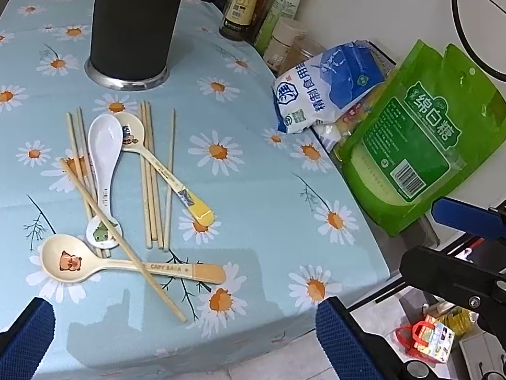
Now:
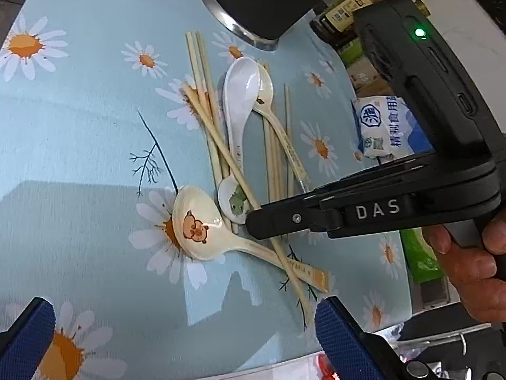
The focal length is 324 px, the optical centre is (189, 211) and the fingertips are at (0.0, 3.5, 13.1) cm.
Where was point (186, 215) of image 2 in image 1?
[61, 255]
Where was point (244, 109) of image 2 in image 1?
[111, 157]
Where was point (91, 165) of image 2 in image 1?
[0, 243]
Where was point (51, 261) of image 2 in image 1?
out of view
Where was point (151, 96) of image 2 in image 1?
[38, 180]
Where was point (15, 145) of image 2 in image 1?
out of view
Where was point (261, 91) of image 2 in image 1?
[134, 133]
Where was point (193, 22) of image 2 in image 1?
[76, 100]
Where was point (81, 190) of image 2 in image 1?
out of view
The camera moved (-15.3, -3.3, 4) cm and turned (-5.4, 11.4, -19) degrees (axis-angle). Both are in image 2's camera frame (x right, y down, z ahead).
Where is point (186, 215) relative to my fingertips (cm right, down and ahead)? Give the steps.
Same point in image 1: (61, 255)
Lens distortion: small
Corrected for the turn = (61, 255) rotated by (5.4, -11.4, 19) degrees = (-23, 168)
Shift in x = -23 − 186 = -209 px
Pixels from centre = -23 − 189 = -212 px
Depth = (focal length × move right − pixels from centre × move ahead) / shift = (324 × (-15.3) − (-212) × 4) / (-209) = (-4957.2 − (-848)) / (-209) = -4109.2 / (-209) = 19.7 cm
Right of the camera = (x − centre x) × depth / focal length = (186 − 189) × 19.7 / 324 = -0.2 cm
Down from the camera = (y − centre y) × depth / focal length = (215 − 211) × 19.7 / 324 = 0.2 cm
From the fingertips = (right, down, depth) − fingertips = (-0.2, 0.2, 19.7) − (0.0, 3.5, 13.1) = (-0.2, -3.3, 6.6) cm
Is that point where the fingertips would close? no
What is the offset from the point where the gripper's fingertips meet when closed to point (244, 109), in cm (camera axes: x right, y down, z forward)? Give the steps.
Same point in image 1: (111, 157)
Lens distortion: small
Corrected for the turn = (111, 157) rotated by (5.4, -11.4, 19) degrees = (67, 85)
Shift in x = 67 − 244 = -177 px
Pixels from centre = 67 − 189 = -122 px
Depth = (focal length × move right − pixels from centre × move ahead) / shift = (324 × (-15.3) − (-122) × 4) / (-177) = (-4957.2 − (-488)) / (-177) = -4469.2 / (-177) = 25.2 cm
Right of the camera ≈ 4.5 cm
Down from the camera ≈ -8.3 cm
From the fingertips = (right, down, depth) − fingertips = (4.5, -8.3, 25.2) − (0.0, 3.5, 13.1) = (4.5, -11.8, 12.1) cm
Is that point where the fingertips would close? no
